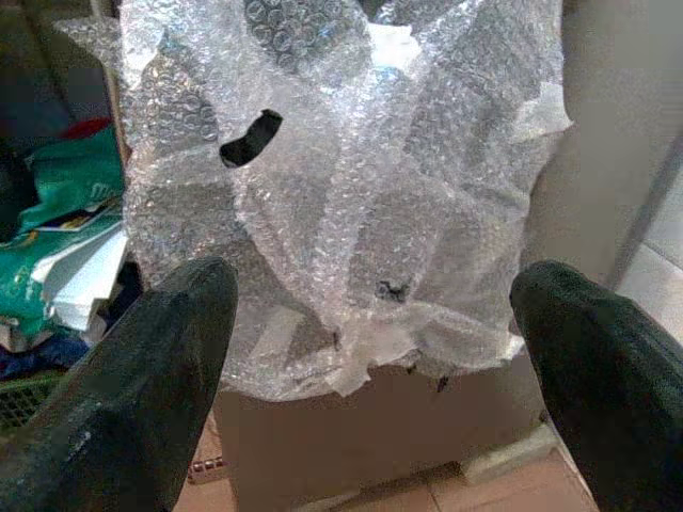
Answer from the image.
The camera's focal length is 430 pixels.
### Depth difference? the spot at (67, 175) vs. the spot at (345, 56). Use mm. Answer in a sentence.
The additional distance from the camera to the spot at (67, 175), beyond the spot at (345, 56), is 364 mm.

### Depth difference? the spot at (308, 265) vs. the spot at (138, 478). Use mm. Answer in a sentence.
The additional distance from the camera to the spot at (308, 265), beyond the spot at (138, 478), is 259 mm.

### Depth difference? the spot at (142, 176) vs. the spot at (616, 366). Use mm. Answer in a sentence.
The additional distance from the camera to the spot at (142, 176), beyond the spot at (616, 366), is 231 mm.

